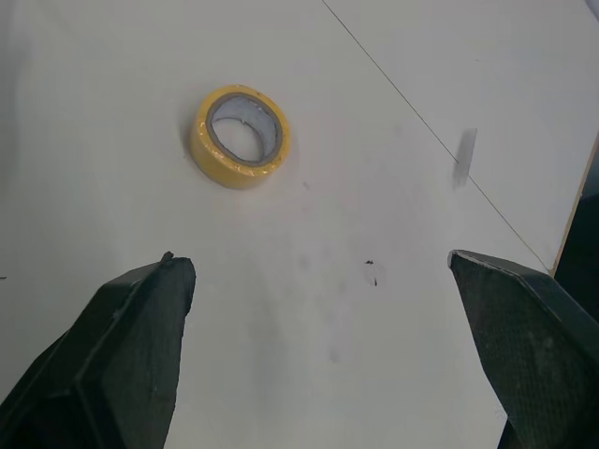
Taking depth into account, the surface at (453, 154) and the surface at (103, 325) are 27 centimeters apart.
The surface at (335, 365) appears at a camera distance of 19 centimeters.
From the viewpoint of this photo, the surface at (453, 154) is 28 centimeters away.
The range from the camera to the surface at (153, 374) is 7 centimeters.
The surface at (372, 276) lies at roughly 21 centimeters from the camera.
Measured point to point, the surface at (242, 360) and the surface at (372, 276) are 9 centimeters apart.
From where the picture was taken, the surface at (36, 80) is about 15 centimeters away.
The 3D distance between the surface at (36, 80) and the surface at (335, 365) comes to 19 centimeters.
